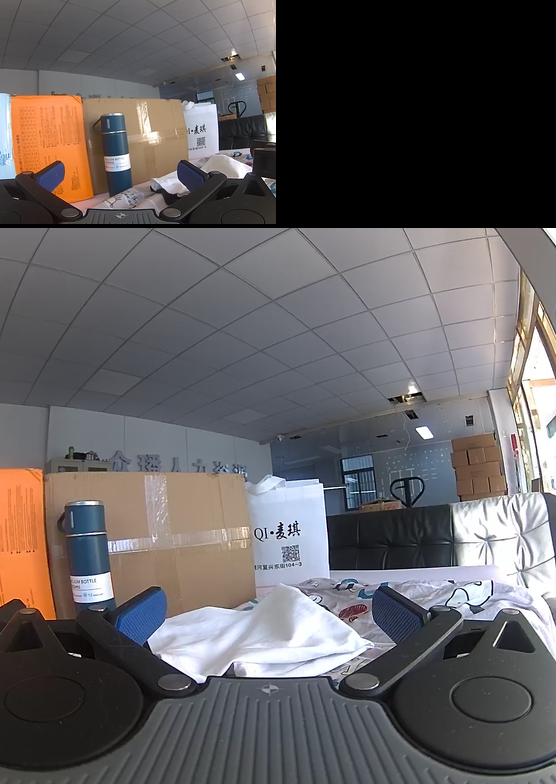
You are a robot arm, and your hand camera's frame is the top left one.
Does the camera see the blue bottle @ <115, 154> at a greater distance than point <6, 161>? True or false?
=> true
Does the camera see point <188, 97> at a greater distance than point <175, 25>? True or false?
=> true
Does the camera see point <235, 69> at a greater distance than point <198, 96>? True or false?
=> false
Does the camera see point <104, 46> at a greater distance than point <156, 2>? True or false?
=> true
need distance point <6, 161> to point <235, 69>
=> I'd say 19ft.
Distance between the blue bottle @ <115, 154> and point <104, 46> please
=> About 11ft, straight-line.
